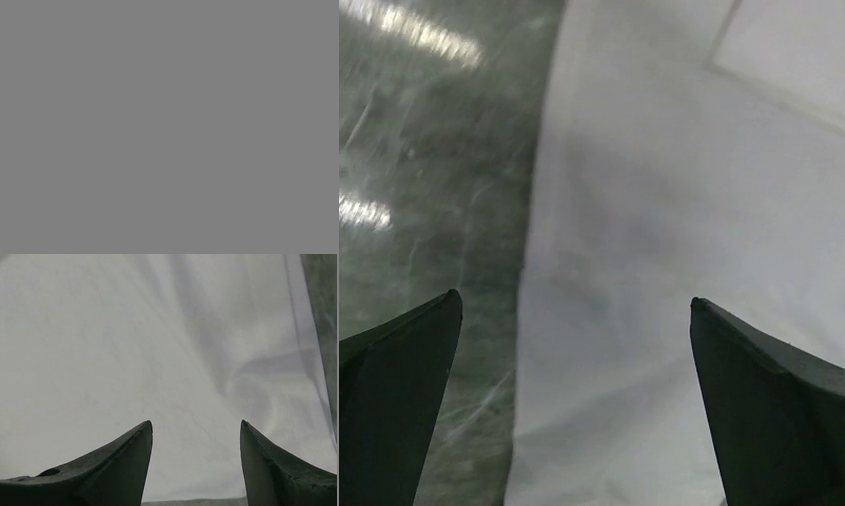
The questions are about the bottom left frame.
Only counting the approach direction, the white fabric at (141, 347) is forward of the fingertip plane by 10.4 centimeters.
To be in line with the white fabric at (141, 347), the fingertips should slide 5.4 centimeters to the left.
